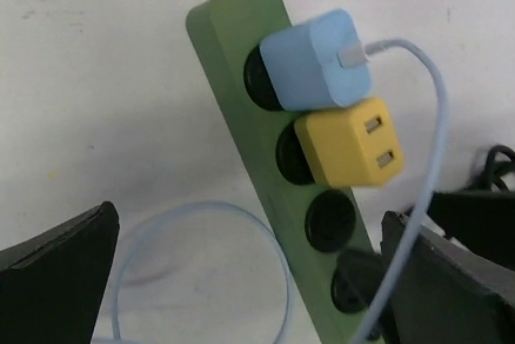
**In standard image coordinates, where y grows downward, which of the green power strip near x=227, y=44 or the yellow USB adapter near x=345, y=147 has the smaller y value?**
the green power strip

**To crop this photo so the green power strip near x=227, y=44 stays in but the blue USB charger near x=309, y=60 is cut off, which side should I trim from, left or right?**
right

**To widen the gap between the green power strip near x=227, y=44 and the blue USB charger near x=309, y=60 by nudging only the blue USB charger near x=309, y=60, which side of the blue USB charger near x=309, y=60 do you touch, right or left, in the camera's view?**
left

